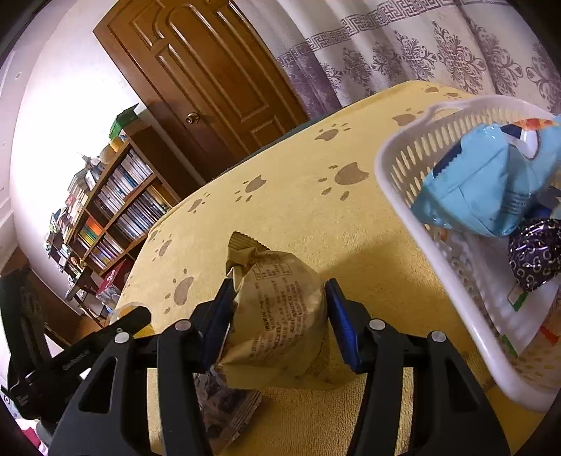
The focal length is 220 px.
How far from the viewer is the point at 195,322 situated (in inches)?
3.11

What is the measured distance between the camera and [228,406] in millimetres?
107

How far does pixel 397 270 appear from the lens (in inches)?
5.10

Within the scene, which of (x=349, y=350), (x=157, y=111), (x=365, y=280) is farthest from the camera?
(x=157, y=111)

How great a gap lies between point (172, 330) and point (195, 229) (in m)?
0.31

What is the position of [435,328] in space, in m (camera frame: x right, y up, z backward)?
(0.090, -0.057, -0.090)

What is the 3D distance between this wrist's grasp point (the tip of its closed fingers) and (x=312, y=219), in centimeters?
10.2

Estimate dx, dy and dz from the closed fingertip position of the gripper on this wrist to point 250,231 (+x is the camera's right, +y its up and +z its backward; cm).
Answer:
(-3.5, 3.5, -13.0)

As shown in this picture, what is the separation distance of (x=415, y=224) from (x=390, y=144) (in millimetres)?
63

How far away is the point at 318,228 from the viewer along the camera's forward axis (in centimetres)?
20.0

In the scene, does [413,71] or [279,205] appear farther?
[413,71]

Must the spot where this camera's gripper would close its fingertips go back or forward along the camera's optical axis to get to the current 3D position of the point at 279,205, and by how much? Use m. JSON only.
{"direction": "forward", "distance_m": 0.133}

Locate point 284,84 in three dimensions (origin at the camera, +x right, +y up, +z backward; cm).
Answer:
(3.5, 78.6, -96.9)

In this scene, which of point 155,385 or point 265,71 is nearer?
point 155,385

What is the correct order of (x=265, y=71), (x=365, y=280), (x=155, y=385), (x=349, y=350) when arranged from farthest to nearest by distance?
(x=265, y=71) → (x=155, y=385) → (x=365, y=280) → (x=349, y=350)

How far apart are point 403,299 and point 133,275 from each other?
1.664 feet

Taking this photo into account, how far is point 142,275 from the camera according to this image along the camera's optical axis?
373 mm

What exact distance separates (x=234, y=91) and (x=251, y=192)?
0.99 meters

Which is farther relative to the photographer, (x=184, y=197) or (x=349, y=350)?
(x=184, y=197)

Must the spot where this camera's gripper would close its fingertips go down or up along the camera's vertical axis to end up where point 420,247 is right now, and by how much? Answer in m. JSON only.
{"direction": "up", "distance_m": 0.031}

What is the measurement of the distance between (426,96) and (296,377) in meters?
0.43

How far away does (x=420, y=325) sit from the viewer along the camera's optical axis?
0.10m

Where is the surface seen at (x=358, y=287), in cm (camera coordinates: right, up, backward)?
(5.6, -4.0, -13.9)

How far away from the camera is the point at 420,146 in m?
0.11

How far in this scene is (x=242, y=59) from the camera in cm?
87.4

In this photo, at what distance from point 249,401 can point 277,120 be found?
1238 millimetres

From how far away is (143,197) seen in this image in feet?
3.96
